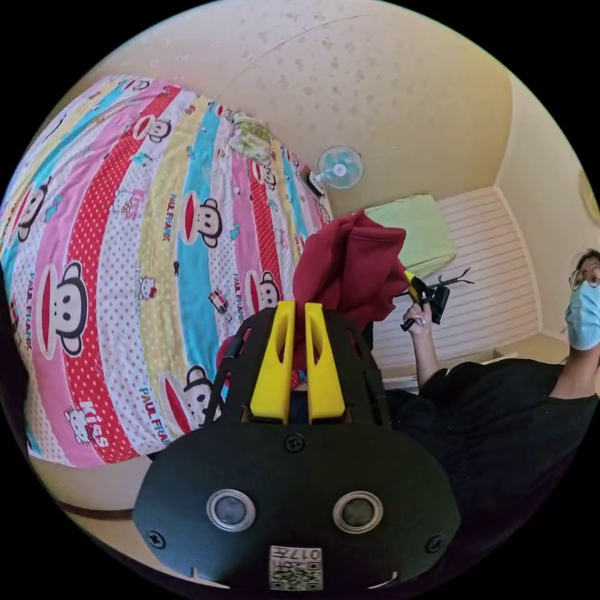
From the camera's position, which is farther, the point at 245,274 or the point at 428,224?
the point at 428,224

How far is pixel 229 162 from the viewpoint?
554 millimetres

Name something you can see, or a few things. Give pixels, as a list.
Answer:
- striped bedspread (124, 262)

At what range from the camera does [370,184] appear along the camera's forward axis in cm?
144.4

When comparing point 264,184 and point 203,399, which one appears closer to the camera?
point 203,399

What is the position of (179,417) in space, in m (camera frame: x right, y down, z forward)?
(-0.270, 0.242, 0.280)

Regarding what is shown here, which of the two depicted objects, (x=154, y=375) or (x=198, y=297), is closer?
(x=154, y=375)

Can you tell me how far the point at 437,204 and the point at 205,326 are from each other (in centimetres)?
275.0

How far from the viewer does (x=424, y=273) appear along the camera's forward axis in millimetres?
1654

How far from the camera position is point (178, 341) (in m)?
0.335

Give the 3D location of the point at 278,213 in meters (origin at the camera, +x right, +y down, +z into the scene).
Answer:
(-0.117, -0.433, 0.749)

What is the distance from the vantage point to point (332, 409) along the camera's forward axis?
0.204ft

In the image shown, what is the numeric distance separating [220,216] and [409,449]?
65.0 cm

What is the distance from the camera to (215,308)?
44.0 centimetres

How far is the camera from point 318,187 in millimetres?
1147

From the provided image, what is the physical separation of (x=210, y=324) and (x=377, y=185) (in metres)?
1.922

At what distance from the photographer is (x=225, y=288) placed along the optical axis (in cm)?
47.7

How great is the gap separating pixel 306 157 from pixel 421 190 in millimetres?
1439
